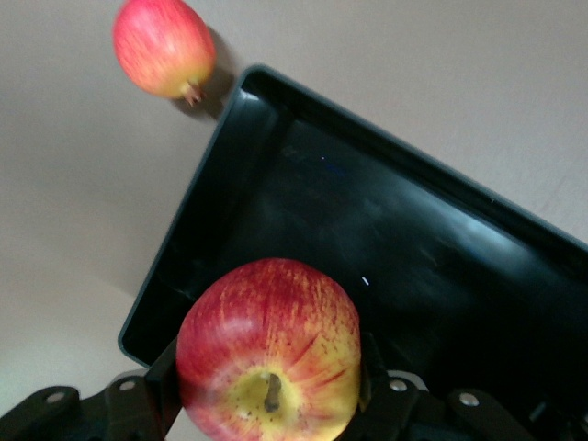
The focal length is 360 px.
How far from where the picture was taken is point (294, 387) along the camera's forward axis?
0.121m

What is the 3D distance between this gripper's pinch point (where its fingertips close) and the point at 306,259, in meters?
0.189

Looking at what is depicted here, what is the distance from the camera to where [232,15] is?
0.313 m

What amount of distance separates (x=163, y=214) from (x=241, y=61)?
0.166 m

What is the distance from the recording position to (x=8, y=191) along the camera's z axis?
1.226 ft

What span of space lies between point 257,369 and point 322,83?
0.872ft

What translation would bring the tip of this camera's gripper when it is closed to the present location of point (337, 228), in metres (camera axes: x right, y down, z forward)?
(0.049, -0.059, 0.176)

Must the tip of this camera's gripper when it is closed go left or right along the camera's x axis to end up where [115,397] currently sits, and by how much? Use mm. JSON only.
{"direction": "left", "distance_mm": 44}

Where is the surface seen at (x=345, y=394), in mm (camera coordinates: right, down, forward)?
(17, 59, 123)

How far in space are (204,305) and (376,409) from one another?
0.070m

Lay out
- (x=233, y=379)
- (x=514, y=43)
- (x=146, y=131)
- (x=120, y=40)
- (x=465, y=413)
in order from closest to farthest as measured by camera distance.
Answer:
(x=465, y=413) < (x=233, y=379) < (x=120, y=40) < (x=514, y=43) < (x=146, y=131)

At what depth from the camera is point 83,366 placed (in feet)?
1.335

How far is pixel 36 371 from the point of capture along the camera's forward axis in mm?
417

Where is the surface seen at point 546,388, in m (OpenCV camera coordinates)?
(0.219, 0.144, 0.310)

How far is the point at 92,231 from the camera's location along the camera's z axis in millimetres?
372

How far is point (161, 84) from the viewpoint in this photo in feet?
0.906

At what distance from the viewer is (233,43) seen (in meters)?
0.318

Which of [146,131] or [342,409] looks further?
[146,131]

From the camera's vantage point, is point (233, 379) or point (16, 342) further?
point (16, 342)

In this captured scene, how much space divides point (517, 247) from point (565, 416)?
0.143 m

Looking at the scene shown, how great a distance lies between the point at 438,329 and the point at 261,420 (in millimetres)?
273

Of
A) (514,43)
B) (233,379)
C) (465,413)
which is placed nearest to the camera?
(465,413)

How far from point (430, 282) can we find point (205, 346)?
0.272 metres

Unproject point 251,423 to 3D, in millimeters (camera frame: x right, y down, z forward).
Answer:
(-16, 70, 124)

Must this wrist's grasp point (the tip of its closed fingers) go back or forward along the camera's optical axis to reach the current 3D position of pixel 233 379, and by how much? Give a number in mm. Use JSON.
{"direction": "back", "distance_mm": 43}

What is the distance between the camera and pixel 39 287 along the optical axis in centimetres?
39.3

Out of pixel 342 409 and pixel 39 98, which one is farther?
pixel 39 98
